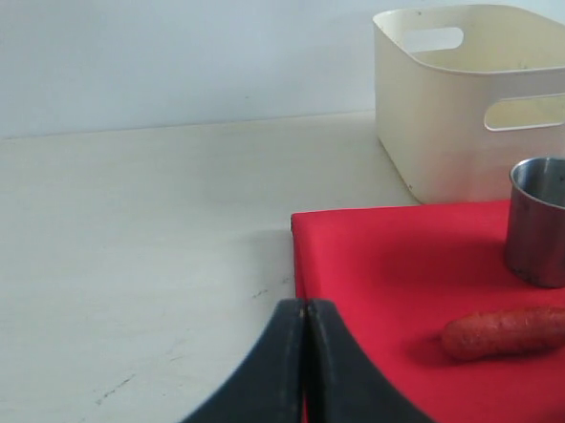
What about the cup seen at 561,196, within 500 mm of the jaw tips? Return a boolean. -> true
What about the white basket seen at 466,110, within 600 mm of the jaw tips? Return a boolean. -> true
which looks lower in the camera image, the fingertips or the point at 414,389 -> the point at 414,389
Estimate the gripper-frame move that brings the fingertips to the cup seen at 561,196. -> right: 206 mm; down: 53 mm; forward: 261 mm
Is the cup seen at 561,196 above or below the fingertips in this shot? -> above
